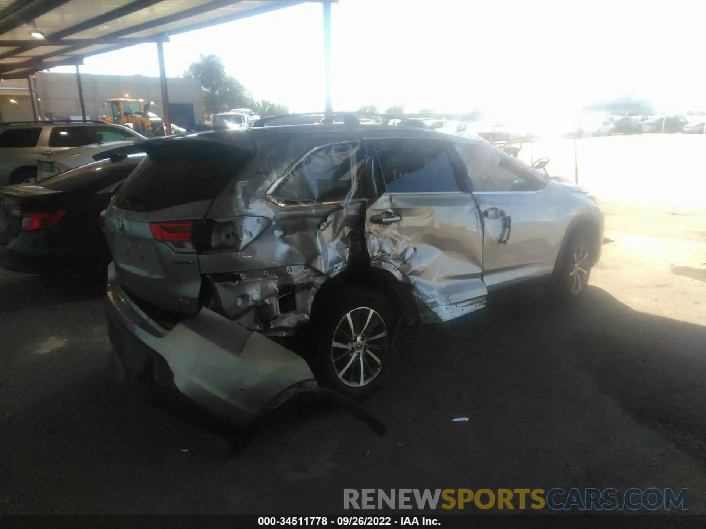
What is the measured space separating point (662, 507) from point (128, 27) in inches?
590

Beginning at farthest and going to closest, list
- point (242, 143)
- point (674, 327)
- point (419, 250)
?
point (674, 327) → point (419, 250) → point (242, 143)

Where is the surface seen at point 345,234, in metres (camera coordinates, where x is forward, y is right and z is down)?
(3.59, -0.05, -0.20)

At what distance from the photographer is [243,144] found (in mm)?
3312

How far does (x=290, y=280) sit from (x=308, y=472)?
1119mm

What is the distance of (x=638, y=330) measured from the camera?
16.2 feet

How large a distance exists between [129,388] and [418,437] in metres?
1.81

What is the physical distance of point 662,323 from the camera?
5094 millimetres

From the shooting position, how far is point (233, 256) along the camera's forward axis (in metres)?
3.09

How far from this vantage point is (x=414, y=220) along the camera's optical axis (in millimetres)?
3941

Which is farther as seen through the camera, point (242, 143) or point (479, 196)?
point (479, 196)

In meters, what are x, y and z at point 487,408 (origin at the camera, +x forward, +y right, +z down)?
(3.67, 0.92, 0.99)

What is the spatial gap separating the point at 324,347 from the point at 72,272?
3492mm

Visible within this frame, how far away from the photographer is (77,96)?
40.3m

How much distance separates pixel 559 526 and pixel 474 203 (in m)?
2.51

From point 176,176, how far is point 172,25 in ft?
38.9

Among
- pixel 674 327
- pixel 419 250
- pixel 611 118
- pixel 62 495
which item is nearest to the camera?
pixel 62 495

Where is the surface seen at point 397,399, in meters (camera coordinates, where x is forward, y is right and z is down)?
(3.83, 0.32, 0.97)

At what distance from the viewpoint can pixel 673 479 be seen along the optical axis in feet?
9.50

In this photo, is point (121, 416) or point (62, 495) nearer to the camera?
point (62, 495)

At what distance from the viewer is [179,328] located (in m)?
3.09

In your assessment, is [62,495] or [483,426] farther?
[483,426]

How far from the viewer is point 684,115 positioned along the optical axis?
124 feet
